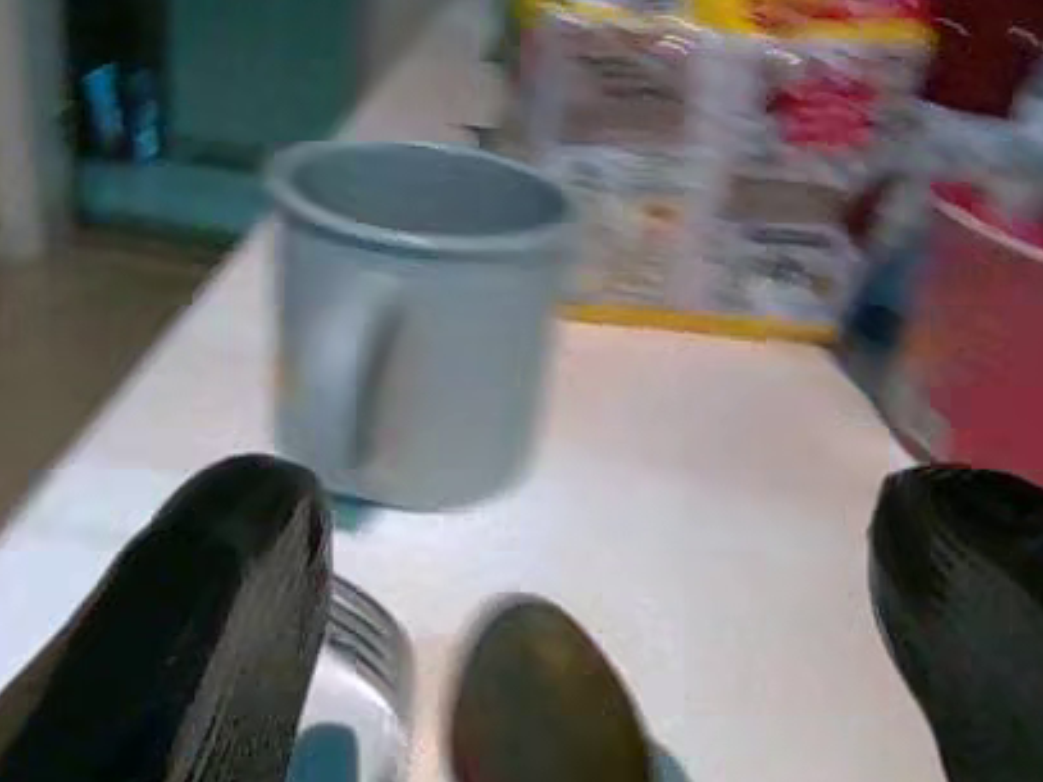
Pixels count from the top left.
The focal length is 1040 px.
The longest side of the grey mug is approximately 0.105 meters.
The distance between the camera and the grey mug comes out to 0.243 meters.
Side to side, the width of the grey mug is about 0.070 meters.
